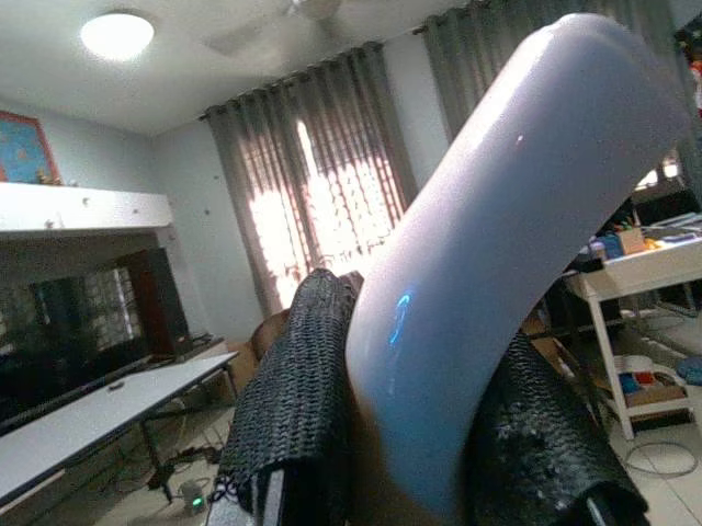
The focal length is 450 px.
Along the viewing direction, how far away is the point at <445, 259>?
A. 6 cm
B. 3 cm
A
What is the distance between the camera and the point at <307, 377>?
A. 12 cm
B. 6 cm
B
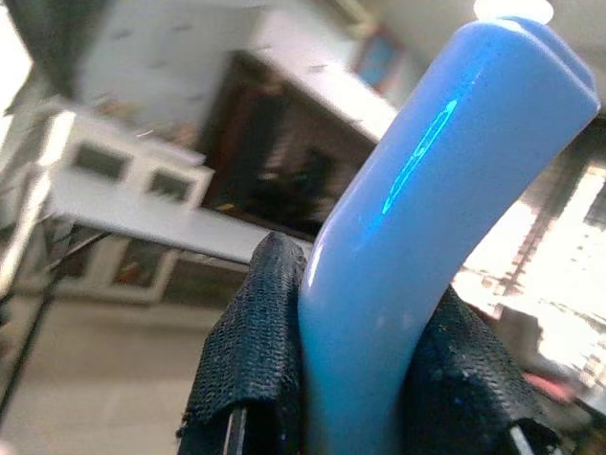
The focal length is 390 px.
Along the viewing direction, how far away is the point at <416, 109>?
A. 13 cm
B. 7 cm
B
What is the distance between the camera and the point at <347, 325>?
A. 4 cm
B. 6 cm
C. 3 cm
B
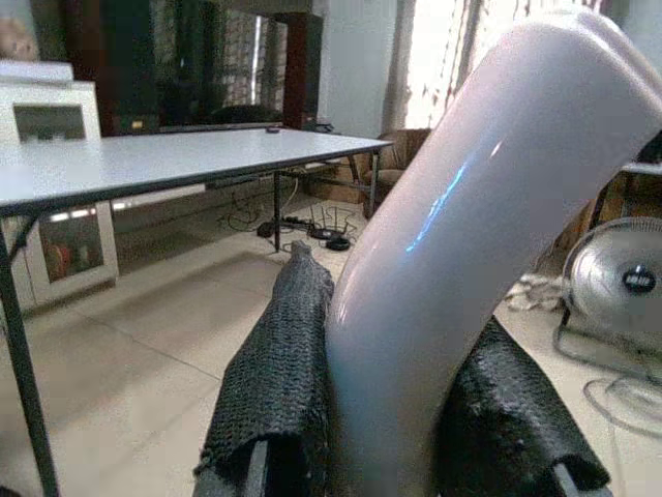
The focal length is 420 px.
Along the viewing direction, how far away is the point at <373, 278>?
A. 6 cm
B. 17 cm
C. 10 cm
A
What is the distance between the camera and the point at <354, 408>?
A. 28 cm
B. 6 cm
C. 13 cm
B
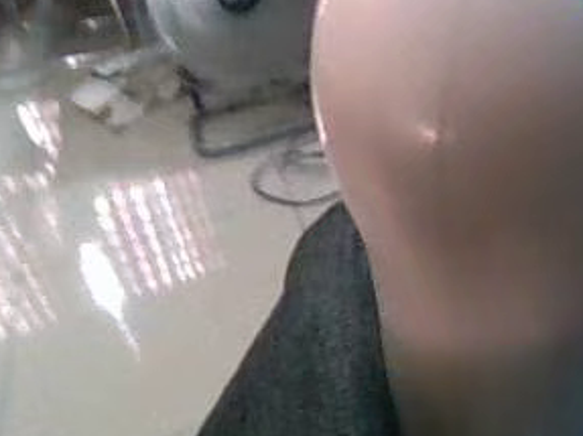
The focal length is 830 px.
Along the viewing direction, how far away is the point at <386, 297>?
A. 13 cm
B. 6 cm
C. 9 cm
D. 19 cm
B
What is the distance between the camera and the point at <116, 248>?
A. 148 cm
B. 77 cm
A
